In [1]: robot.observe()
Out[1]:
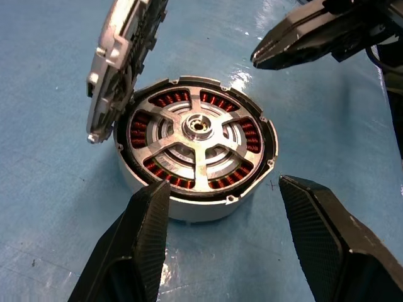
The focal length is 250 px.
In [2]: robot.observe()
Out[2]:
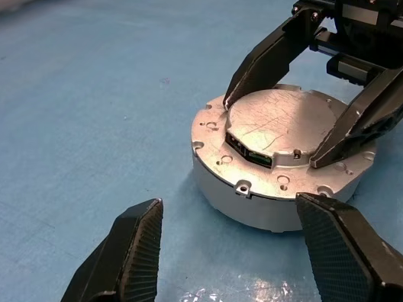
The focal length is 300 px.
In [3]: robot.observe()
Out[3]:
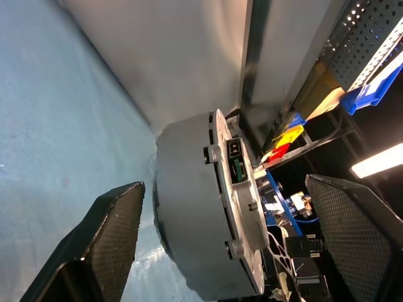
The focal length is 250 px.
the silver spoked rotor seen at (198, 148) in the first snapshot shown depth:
13.4 cm.
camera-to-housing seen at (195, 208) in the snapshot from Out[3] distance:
9.4 cm.
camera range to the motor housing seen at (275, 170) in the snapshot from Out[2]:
13.8 cm.
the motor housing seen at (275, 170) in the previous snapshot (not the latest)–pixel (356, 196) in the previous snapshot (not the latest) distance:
6.6 cm.
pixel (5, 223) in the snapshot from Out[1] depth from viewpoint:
12.7 cm.
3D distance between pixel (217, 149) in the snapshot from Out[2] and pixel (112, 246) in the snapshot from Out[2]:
8.7 cm.
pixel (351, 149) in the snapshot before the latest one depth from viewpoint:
13.5 cm.
